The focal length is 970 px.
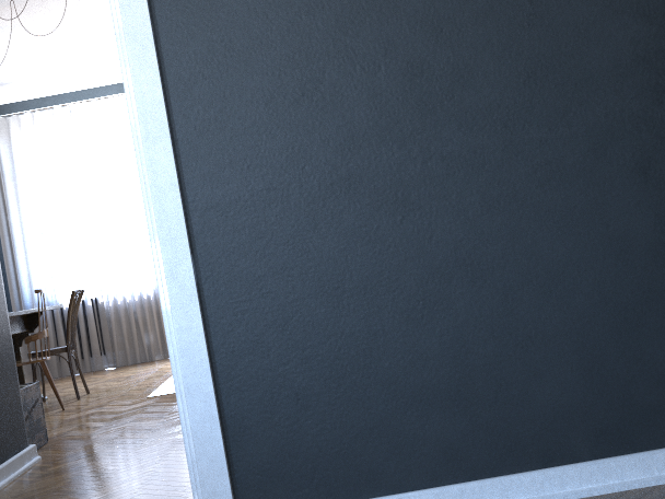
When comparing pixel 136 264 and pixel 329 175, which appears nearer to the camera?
pixel 329 175

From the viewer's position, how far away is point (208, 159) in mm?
2481

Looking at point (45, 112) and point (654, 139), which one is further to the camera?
point (45, 112)

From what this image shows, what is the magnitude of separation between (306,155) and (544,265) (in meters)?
0.66

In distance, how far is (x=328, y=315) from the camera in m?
2.48

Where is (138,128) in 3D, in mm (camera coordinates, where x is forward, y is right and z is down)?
(2460, -500, -311)

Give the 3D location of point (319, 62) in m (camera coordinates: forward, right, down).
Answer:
(2.49, -0.03, -0.48)

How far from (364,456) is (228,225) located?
677 millimetres

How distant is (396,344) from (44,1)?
18.4 feet

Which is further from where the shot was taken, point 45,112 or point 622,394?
point 45,112

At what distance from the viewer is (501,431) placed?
98.1 inches

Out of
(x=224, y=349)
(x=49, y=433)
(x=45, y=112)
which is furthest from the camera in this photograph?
(x=45, y=112)

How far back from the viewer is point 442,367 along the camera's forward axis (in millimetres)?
2490

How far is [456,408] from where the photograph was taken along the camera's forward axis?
249cm

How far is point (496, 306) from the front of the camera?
8.19 ft

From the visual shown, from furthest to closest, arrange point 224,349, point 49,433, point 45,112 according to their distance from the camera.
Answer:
point 45,112, point 49,433, point 224,349

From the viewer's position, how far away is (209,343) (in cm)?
247

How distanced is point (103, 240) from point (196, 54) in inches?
303

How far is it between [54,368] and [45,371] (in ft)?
11.2

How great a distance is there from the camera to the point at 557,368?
2501 mm

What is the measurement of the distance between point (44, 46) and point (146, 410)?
4041 mm

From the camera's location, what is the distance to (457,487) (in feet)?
8.11

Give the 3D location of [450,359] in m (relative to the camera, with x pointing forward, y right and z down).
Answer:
(2.49, 0.29, 0.28)
